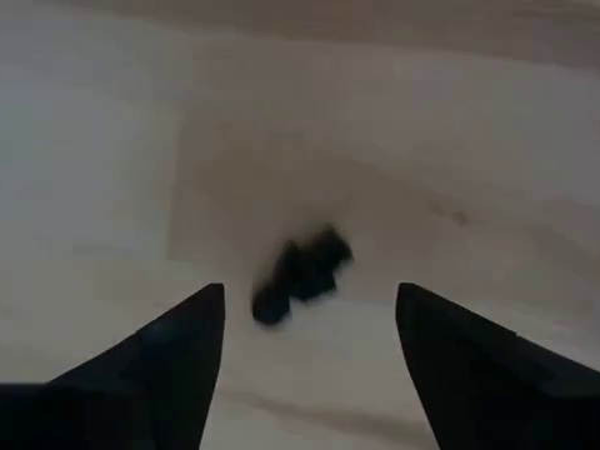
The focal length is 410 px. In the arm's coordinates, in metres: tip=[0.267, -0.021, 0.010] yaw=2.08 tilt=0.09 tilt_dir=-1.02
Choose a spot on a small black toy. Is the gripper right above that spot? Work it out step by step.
Small black toy: pixel (310, 263)
Where the gripper would land: (311, 267)
Offset right in the picture: about 0.000 m
Offset up in the picture: about 0.002 m
Picture right, in the arm's axes = (cos(yaw), sin(yaw)) = (cos(2.08), sin(2.08)) = (-0.487, 0.873)
Picture up, in the arm's axes = (-sin(yaw), cos(yaw)) = (-0.873, -0.487)
Move = offset right * picture right + offset up * picture up = 0.000 * (-0.487, 0.873) + 0.002 * (-0.873, -0.487) = (-0.002, -0.001) m
New position = tip + move = (0.267, -0.021) + (-0.002, -0.001) = (0.265, -0.022) m
Length of the move = sqrt((-0.002)^2 + (-0.001)^2) = 0.002 m
Lined up (within 0.02 m)? 0.002 < 0.02, so yes
